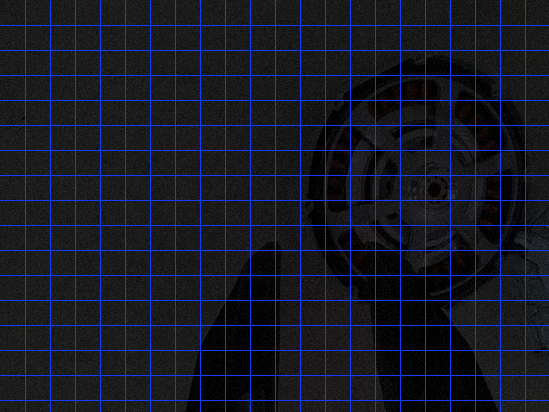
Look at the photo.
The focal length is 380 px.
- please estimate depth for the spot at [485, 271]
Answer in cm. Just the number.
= 13.7
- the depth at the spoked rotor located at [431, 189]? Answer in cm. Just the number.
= 13.1
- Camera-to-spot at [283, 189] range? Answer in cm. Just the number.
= 14.6
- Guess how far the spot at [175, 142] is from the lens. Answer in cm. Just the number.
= 13.6
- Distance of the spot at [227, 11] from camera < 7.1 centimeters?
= No
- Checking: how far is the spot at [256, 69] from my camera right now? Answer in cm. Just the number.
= 13.9
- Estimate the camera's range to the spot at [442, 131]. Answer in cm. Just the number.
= 13.0
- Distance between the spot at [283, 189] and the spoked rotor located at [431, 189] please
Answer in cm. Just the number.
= 5.3
